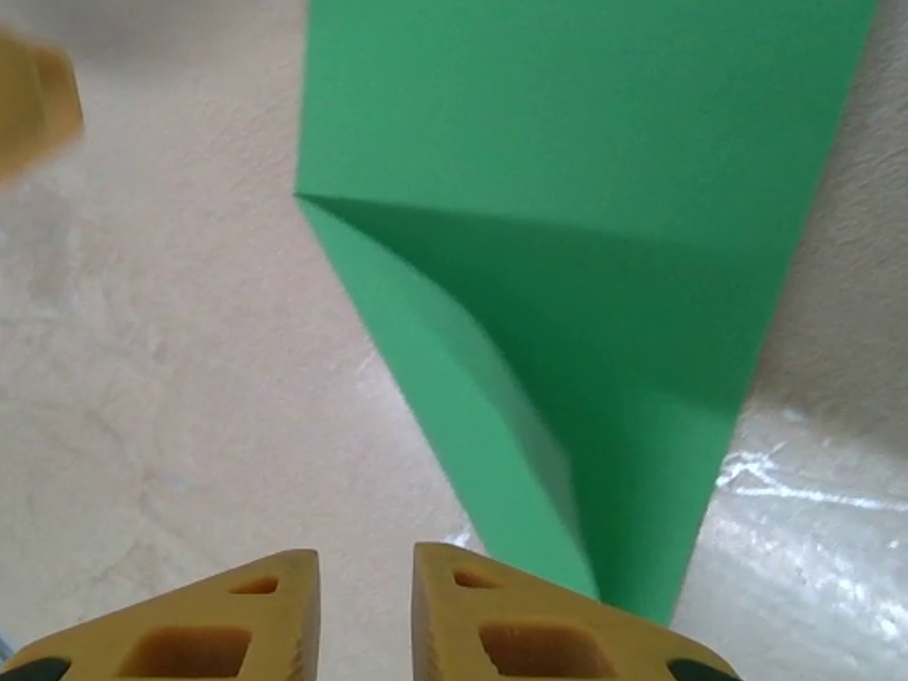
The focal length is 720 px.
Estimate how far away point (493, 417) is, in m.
0.14
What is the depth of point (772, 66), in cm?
10.3
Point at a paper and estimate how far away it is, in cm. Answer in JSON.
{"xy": [604, 147], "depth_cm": 12.0}
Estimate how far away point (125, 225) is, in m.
0.20
